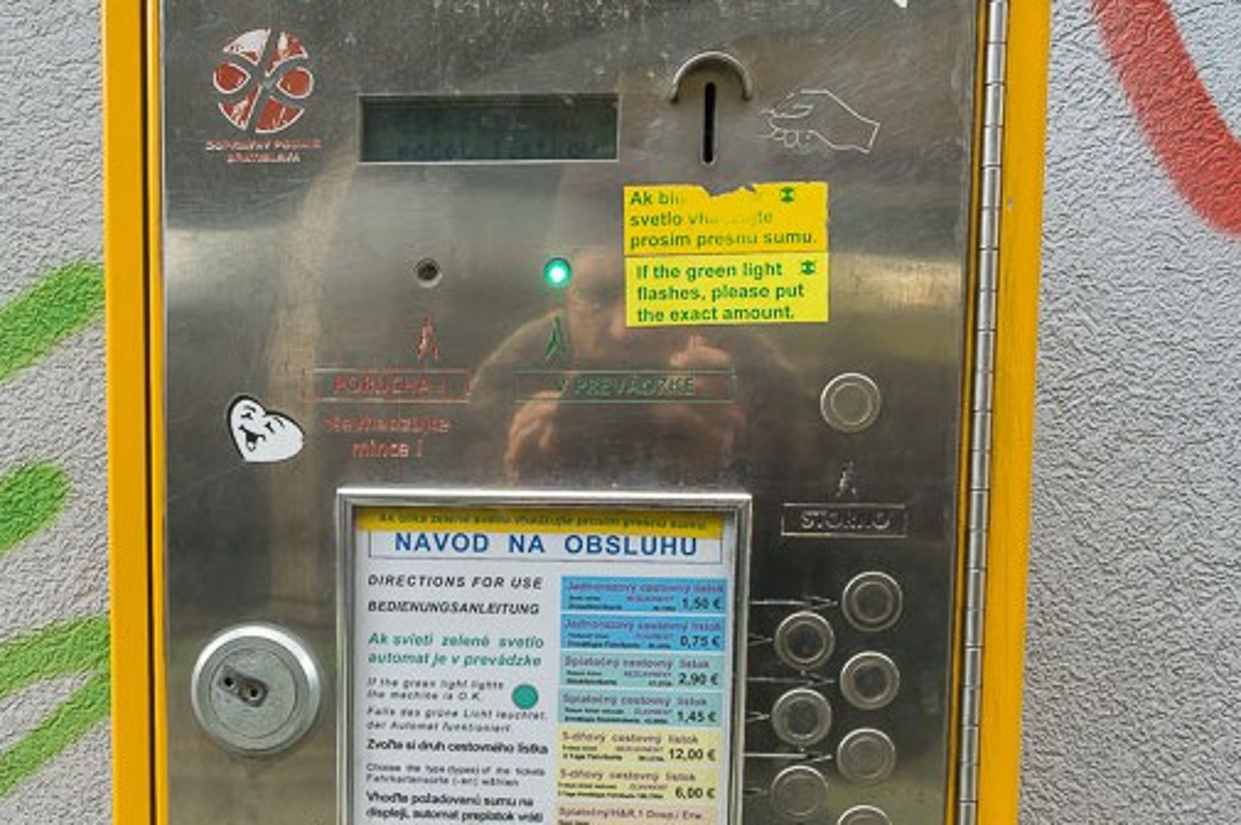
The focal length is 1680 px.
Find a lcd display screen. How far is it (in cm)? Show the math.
Position in the image: (490, 128)
Opposite edges: (360, 128), (620, 126)
Size in pixels = √((620 − 360)² + (128 − 126)²) = 260 px
Real size ≈ 11.1 cm
Depth = focal length × real size ÷ size in pixels = 1680 × 11.1 ÷ 260 = 71.7 cm
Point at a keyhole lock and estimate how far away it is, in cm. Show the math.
Position in the image: (254, 691)
Opposite edges: (202, 651), (310, 728)
Size in pixels = √((310 − 202)² + (728 − 651)²) = 133 px
Real size ≈ 5.8 cm
Depth = focal length × real size ÷ size in pixels = 1680 × 5.8 ÷ 133 = 73.3 cm
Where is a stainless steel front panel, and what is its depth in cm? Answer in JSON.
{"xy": [576, 398], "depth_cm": 71.9}
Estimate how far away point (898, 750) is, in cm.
72.0
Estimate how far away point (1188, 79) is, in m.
0.957
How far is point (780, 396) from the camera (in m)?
0.712
